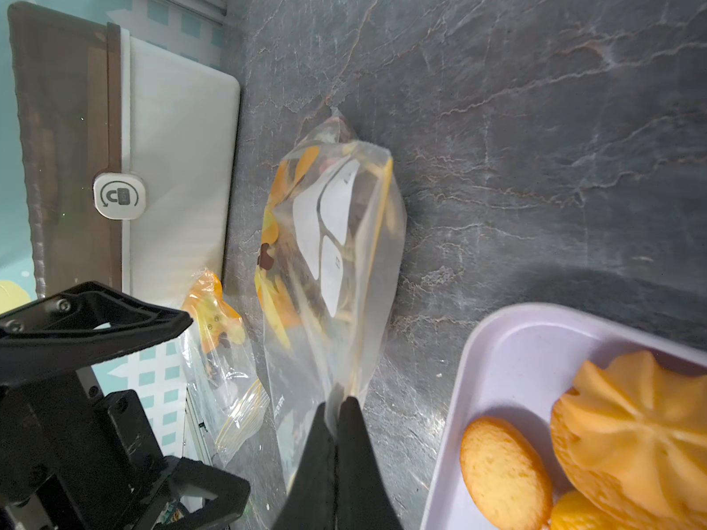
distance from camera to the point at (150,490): 16.7 centimeters
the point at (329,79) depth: 24.3 centimeters
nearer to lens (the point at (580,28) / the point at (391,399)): The point at (580,28)
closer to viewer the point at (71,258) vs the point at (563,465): The point at (563,465)
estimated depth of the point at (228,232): 44.7 centimeters
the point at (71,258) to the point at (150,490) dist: 29.8 centimeters
